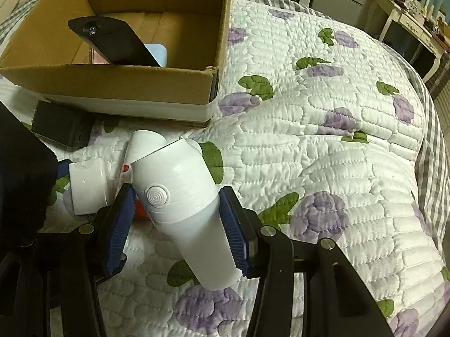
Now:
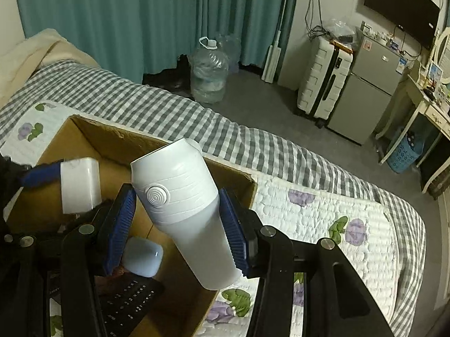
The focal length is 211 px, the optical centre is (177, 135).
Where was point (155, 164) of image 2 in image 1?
moved
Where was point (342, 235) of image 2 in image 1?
[332, 40]
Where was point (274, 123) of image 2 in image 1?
hidden
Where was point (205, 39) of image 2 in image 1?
out of view
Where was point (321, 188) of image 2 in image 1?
[298, 11]
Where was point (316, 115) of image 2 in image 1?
hidden
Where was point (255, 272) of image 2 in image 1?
on the gripper
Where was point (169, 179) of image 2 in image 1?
moved
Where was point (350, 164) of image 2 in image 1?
hidden
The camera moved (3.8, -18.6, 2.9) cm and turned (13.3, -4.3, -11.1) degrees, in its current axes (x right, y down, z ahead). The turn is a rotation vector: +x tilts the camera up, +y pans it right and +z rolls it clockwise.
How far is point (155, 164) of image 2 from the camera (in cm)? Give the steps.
Same point in image 1: it moved, so can't triangulate
Depth by eye ≈ 9.8 cm
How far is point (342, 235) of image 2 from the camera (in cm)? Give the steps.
Same point in image 1: (332, 40)
Lens distortion: too large to triangulate
Depth by eye ≈ 20.8 cm
